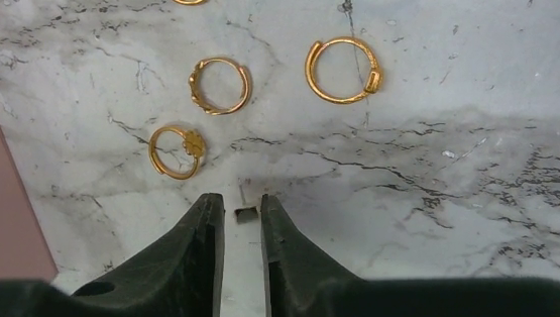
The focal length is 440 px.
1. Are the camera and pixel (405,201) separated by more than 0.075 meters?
yep
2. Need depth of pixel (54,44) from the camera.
0.159 meters
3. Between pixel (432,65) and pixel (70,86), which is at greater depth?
pixel (70,86)
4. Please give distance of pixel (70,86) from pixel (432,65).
0.131 meters
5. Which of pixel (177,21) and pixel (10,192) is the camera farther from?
pixel (10,192)
